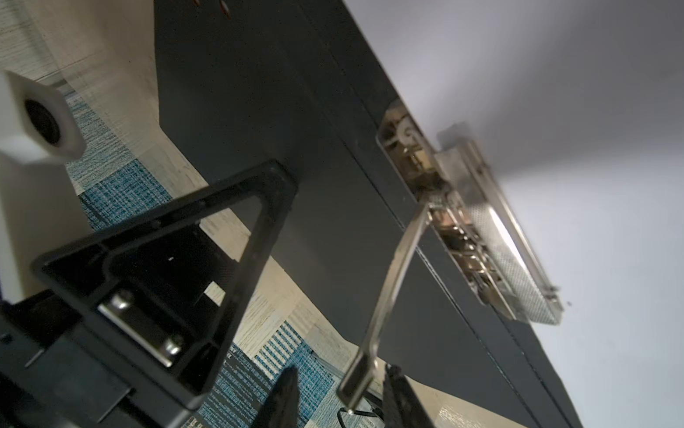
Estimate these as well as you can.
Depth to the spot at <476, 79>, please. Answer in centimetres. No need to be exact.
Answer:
7 centimetres
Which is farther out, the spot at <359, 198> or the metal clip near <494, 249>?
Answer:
the spot at <359, 198>
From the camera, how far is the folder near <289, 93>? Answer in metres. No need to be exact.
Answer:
0.12 metres
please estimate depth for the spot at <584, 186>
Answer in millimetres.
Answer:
70 millimetres
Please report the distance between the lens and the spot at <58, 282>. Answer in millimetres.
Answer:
94 millimetres
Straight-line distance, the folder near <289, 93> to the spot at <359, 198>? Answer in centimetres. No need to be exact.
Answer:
5 centimetres
